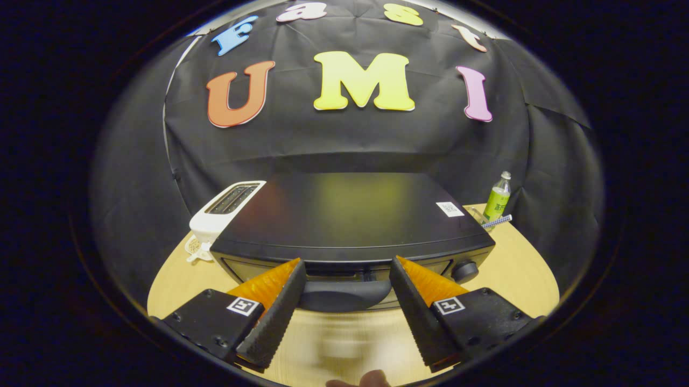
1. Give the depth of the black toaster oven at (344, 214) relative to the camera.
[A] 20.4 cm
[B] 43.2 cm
A
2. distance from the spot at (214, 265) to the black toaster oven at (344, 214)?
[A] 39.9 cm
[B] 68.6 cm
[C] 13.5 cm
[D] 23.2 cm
A
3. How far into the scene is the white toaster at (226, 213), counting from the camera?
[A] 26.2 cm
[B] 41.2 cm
A
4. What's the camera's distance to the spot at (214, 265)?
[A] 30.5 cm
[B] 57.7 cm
A
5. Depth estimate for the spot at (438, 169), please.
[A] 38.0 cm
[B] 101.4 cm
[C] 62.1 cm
C
